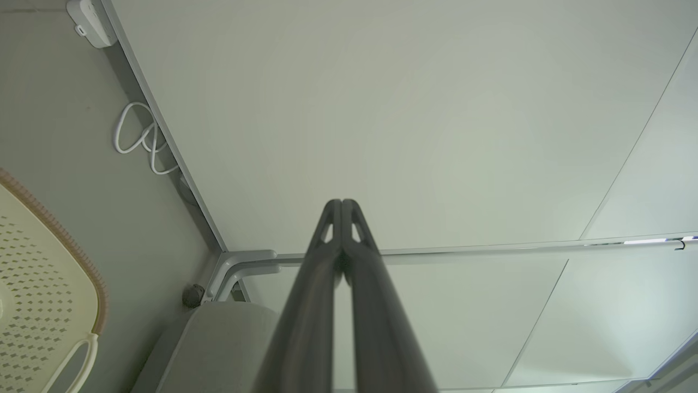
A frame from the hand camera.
pixel 269,257 observed depth ... 91 centimeters.
distance from camera to pixel 254,79 ... 58 centimeters.
distance from pixel 96,131 to pixel 479,15 ... 81 centimeters.
